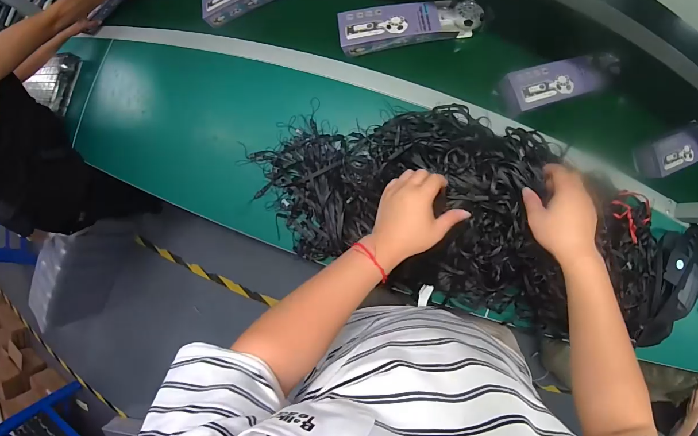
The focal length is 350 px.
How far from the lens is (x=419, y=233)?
45.7cm

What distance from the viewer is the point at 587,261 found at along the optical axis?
0.333 m

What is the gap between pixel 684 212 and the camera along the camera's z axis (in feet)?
1.742

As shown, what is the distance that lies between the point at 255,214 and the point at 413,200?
1.237 ft

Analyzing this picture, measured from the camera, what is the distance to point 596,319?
306 millimetres

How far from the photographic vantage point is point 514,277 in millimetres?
561

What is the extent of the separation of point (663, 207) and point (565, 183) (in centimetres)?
46.6

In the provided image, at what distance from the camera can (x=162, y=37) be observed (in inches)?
30.99

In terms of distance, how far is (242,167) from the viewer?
0.712 metres

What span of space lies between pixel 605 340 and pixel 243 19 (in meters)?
0.944

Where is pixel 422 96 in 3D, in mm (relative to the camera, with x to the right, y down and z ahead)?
(132, -234, 638)

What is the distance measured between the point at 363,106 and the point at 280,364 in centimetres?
48.9

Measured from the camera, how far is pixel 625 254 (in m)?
0.517

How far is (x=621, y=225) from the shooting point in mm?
528

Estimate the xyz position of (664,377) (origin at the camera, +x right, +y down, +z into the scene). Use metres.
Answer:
(1.099, 0.585, 0.791)

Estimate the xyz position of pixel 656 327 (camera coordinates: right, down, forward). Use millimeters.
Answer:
(641, 234, 511)
